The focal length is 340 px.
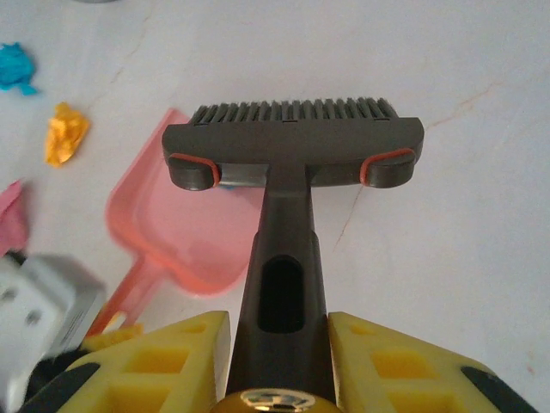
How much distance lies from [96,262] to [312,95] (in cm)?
25.1

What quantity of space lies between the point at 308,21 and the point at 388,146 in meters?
0.199

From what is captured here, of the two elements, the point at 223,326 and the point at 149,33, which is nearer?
the point at 223,326

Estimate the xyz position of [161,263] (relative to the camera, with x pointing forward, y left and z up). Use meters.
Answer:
(0.306, 0.102, -0.052)

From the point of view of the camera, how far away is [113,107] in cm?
32.2

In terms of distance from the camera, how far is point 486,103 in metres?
0.271

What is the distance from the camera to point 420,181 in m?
0.276

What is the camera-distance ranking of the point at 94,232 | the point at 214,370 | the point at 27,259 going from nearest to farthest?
1. the point at 214,370
2. the point at 27,259
3. the point at 94,232

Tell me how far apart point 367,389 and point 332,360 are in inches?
1.01

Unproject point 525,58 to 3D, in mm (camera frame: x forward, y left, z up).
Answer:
(268, -202, 118)

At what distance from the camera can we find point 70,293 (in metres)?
0.171

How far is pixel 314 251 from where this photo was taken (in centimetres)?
11.2

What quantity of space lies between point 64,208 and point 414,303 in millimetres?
330

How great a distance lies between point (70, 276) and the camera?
0.592 ft

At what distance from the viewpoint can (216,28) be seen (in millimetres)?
310

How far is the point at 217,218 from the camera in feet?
0.986

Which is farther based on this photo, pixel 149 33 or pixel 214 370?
pixel 149 33
